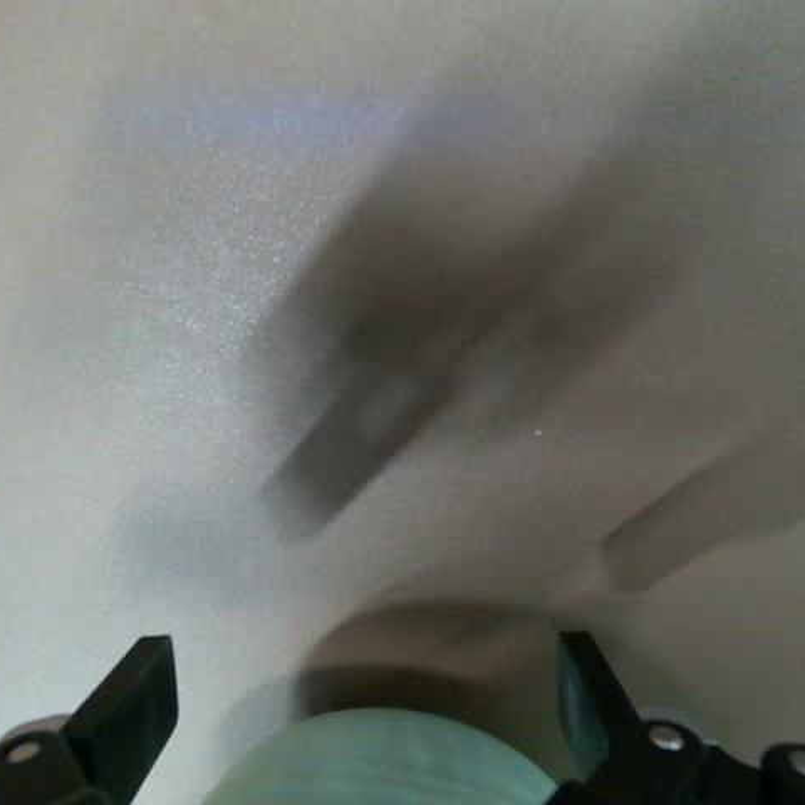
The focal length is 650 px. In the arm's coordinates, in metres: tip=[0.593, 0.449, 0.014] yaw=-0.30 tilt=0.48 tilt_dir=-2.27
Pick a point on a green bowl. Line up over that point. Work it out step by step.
Green bowl: at (376, 763)
Where the gripper would land: (385, 583)
Gap right in the picture ≈ 0.003 m
Gap up in the picture ≈ -0.038 m
Picture right, in the arm's axes = (cos(yaw), sin(yaw)) = (cos(-0.30), sin(-0.30)) = (0.955, -0.296)
Picture up, in the arm's axes = (-sin(yaw), cos(yaw)) = (0.296, 0.955)
Move = gap right × picture right + gap up × picture up = 0.003 × (0.955, -0.296) + (-0.038) × (0.296, 0.955) = (-0.008, -0.037) m
New position = tip + move = (0.593, 0.449) + (-0.008, -0.037) = (0.585, 0.412) m
Length of the move = √((-0.008)² + (-0.037)²) = 0.038 m
Lined up to begin with (within 0.02 m)? 0.038 ≥ 0.02, so no
